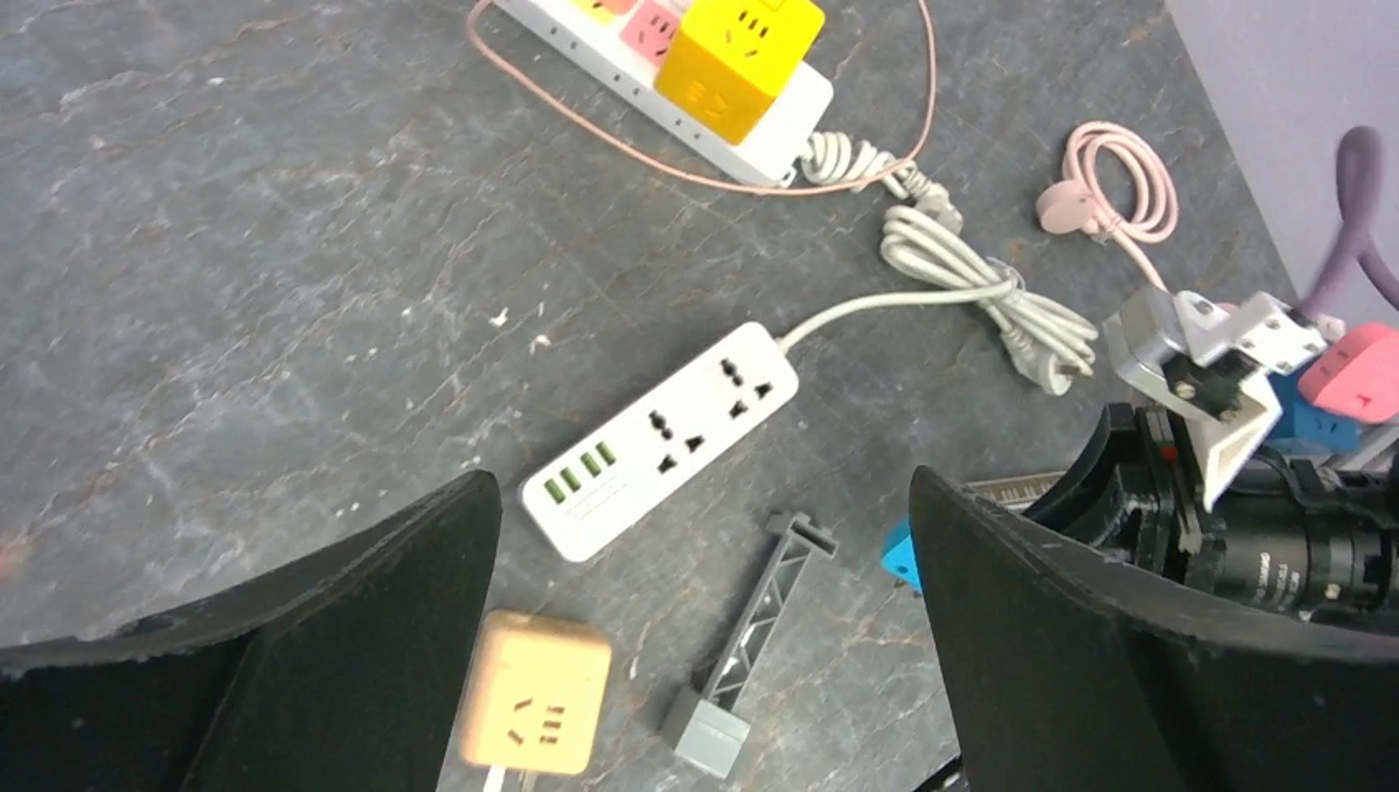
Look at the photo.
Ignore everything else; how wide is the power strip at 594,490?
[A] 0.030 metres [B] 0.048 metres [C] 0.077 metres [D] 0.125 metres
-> B
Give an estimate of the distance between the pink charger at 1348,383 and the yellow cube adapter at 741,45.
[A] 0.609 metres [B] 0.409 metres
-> B
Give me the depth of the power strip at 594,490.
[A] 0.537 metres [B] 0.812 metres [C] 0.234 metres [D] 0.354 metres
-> D
